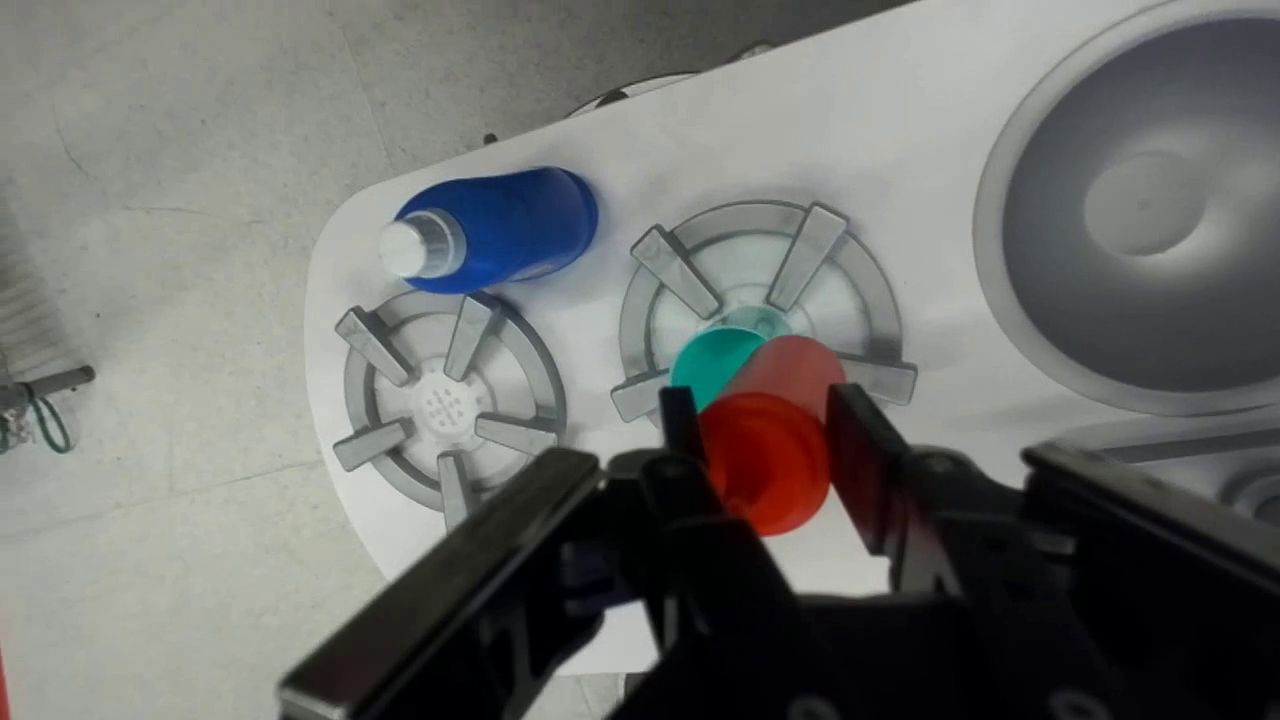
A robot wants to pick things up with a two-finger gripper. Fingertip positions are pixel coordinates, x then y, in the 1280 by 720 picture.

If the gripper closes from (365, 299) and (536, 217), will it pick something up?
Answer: Yes

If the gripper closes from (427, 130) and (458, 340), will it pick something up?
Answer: Yes

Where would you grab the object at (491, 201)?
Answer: [[435, 158], [481, 302]]

